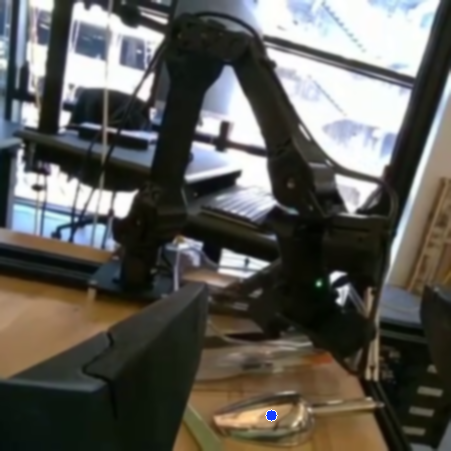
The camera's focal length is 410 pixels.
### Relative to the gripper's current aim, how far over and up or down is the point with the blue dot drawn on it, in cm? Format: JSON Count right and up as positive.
{"right_cm": -1.6, "up_cm": -29.6}

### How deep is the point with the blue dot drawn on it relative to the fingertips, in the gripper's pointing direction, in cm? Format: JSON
{"answer_cm": 25.9}

